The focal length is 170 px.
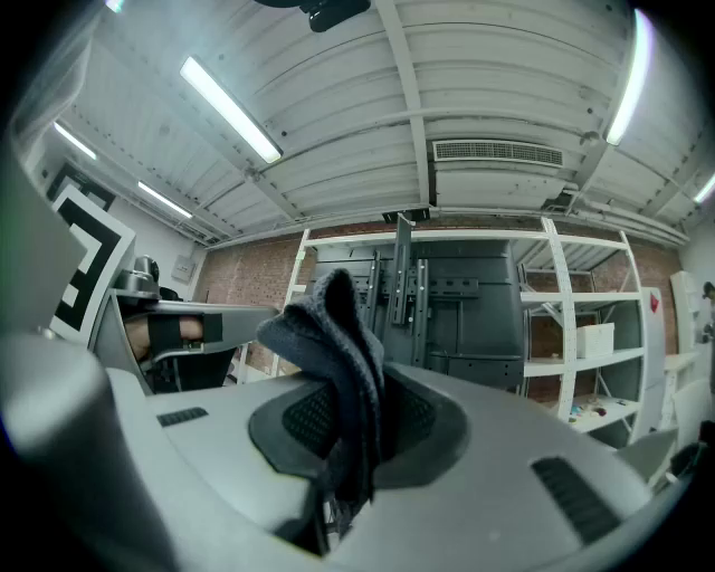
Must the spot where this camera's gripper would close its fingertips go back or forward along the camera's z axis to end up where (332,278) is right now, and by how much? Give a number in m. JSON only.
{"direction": "back", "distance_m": 0.029}

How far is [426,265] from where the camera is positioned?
0.66 meters

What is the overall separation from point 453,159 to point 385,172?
826mm

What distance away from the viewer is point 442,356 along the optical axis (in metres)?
0.61

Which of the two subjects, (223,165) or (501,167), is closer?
(501,167)

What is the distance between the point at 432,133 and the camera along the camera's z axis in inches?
46.09

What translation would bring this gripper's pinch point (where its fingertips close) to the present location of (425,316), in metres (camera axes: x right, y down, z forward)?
(0.244, 0.075, 0.492)

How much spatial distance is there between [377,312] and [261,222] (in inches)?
138.03

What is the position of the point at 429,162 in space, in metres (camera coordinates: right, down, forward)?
(0.655, -1.150, 1.361)

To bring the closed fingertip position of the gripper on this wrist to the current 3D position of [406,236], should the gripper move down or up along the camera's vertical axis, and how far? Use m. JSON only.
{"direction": "up", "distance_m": 0.276}

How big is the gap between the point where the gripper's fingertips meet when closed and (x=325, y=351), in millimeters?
37

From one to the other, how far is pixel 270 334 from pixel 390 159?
2.04 metres

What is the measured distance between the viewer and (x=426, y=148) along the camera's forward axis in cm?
121.0

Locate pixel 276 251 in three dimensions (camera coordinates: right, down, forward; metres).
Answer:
(-1.500, -0.538, 2.790)

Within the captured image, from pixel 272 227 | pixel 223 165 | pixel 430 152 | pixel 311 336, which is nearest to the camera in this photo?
pixel 311 336

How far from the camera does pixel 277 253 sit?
108.80 inches

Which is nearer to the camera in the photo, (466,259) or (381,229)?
(466,259)

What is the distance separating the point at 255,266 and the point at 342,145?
2.58 metres

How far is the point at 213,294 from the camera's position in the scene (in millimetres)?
3349

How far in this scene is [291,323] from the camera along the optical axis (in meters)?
0.08

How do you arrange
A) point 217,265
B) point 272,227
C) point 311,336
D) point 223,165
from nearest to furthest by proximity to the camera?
point 311,336 < point 223,165 < point 272,227 < point 217,265

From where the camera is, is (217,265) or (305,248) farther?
(217,265)

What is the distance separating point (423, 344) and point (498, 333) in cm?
33.1

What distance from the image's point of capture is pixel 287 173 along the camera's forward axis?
194.5cm

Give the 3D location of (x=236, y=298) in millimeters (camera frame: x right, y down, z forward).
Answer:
(-2445, 326, 2867)

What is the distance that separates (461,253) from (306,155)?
197.3 cm

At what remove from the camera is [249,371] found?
209.9 cm
